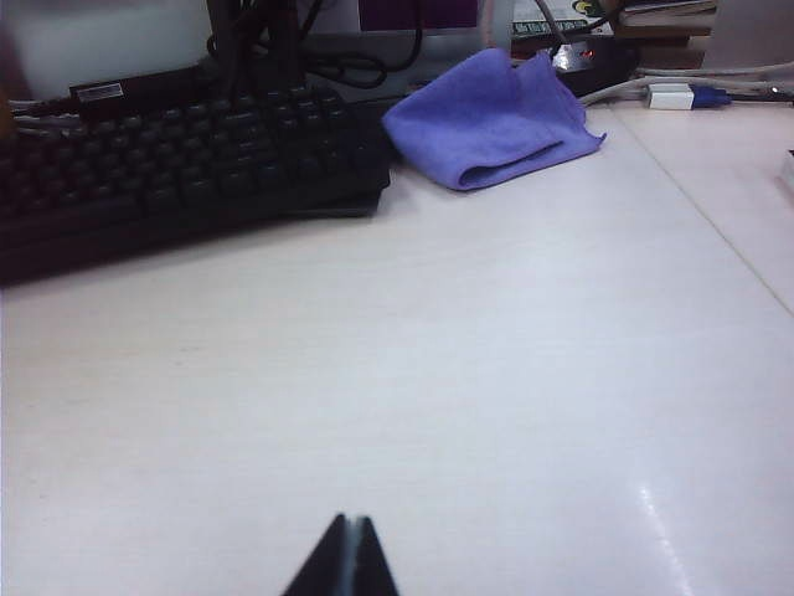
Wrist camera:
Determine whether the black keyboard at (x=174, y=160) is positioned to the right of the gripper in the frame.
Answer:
nope
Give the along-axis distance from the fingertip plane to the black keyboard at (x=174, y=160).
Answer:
Estimated 32.6 cm.
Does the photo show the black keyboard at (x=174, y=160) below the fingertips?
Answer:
Nope.
